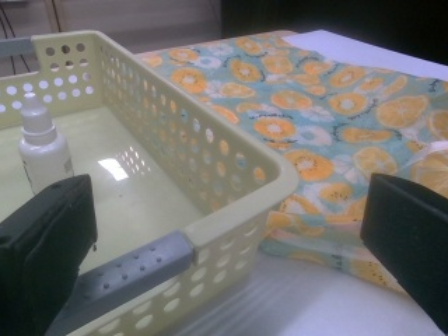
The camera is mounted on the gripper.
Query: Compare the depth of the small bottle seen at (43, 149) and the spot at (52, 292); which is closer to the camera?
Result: The spot at (52, 292)
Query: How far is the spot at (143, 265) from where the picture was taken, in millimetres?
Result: About 96 millimetres
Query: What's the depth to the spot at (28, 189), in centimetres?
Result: About 23.4 centimetres
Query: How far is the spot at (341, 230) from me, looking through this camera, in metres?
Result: About 0.195 metres
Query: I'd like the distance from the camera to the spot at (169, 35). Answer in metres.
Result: About 1.663 metres
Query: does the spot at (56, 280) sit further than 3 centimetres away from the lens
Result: Yep
